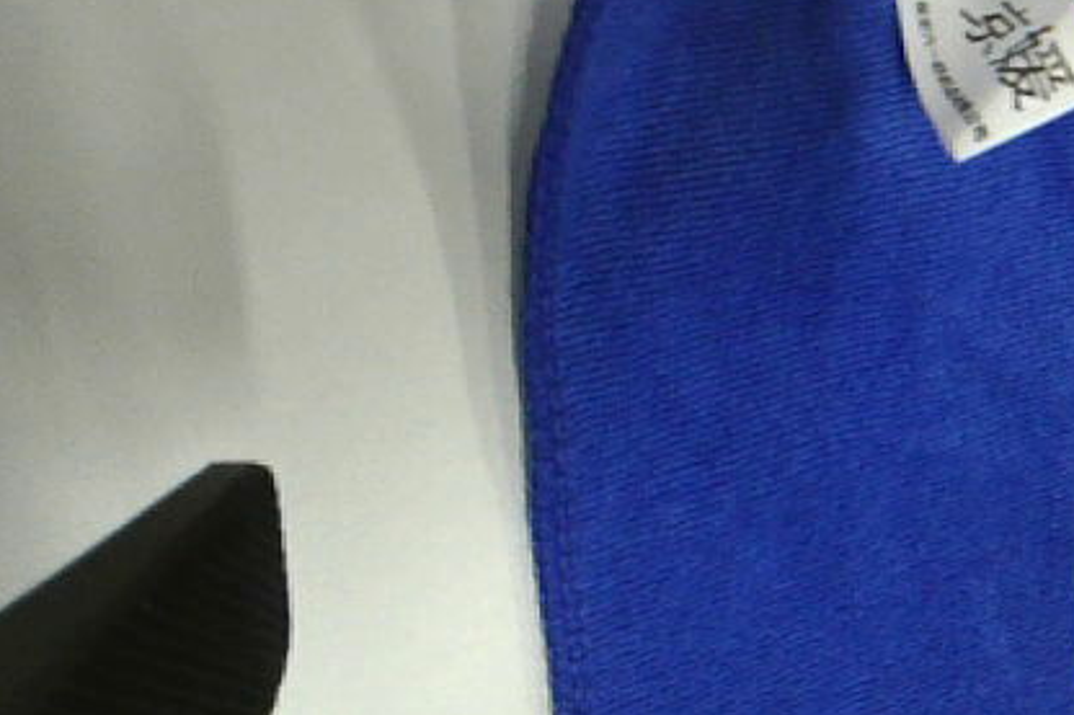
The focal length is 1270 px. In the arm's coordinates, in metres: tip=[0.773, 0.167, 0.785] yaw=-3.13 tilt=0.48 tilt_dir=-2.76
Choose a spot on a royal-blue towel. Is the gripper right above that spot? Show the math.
Royal-blue towel: at (840, 365)
Where the gripper would land: (505, 385)
Error right in the picture ≈ 0.052 m
Error up in the picture ≈ -0.004 m
Picture right, in the arm's axes = (cos(yaw), sin(yaw)) = (cos(-3.13), sin(-3.13)) = (-1.000, -0.012)
Picture up, in the arm's axes = (-sin(yaw), cos(yaw)) = (0.012, -1.000)
Move = error right · picture right + error up · picture up = 0.052 · (-1.000, -0.012) + (-0.004) · (0.012, -1.000) = (-0.052, 0.003) m
Target = tip + move = (0.773, 0.167) + (-0.052, 0.003) = (0.721, 0.170) m
Distance to move = √((-0.052)² + 0.003²) = 0.052 m
Lined up (within 0.02 m)? 0.052 ≥ 0.02, so no
